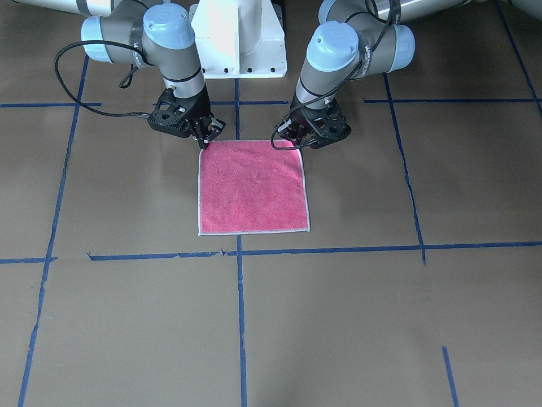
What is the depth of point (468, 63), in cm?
108.1
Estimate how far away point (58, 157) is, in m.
0.915
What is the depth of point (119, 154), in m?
0.920
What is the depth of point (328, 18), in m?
0.764
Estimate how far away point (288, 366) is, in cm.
74.8
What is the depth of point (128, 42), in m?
0.655
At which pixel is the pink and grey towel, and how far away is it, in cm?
(245, 186), 89.6 cm
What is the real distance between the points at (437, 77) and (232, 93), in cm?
55.8
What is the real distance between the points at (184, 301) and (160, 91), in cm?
54.6
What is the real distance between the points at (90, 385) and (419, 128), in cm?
93.0
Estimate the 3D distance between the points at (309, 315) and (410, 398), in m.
0.237
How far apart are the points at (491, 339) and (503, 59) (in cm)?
78.6
